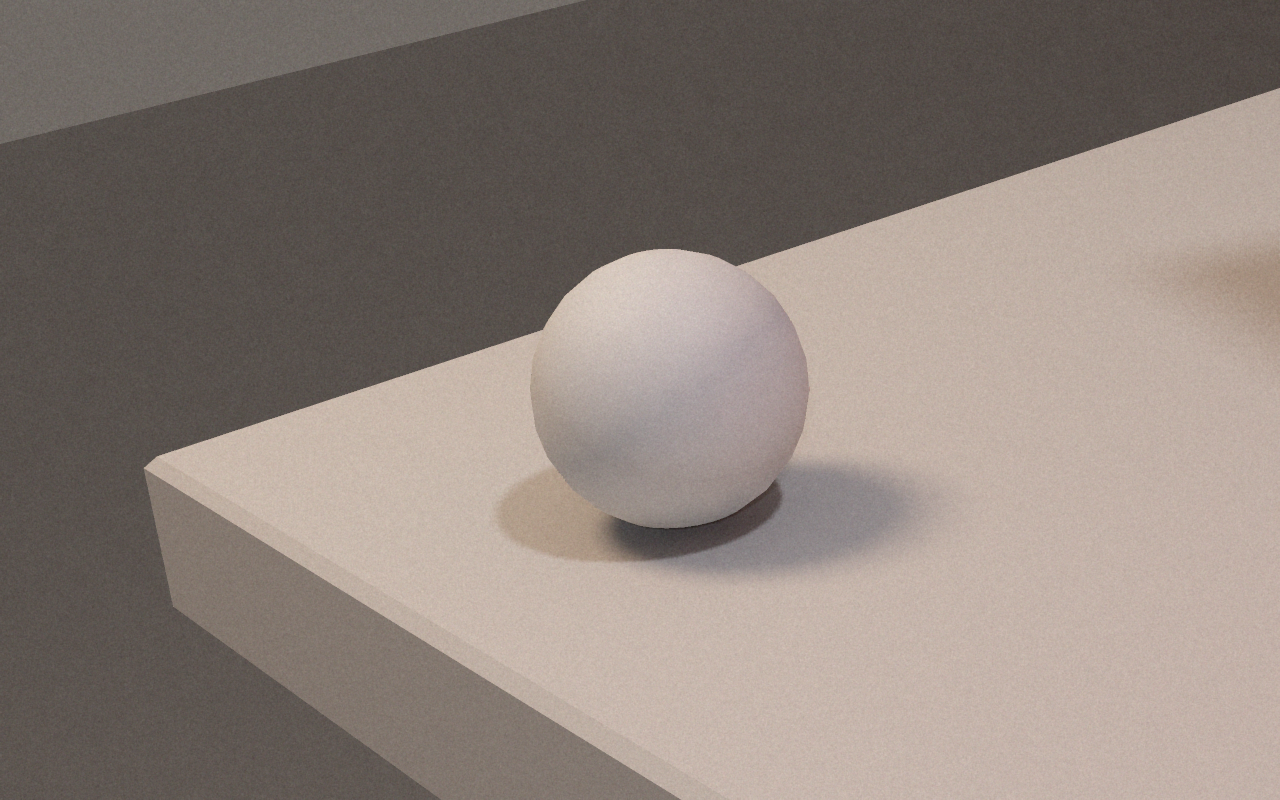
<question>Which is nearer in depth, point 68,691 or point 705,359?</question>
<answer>Point 705,359</answer>
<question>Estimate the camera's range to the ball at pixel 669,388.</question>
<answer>309 mm</answer>
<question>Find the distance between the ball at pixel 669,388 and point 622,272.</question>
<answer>20 mm</answer>
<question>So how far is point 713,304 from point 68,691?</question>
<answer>1958 mm</answer>
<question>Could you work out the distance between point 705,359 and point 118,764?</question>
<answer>1801 mm</answer>
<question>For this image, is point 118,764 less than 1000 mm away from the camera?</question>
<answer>No</answer>
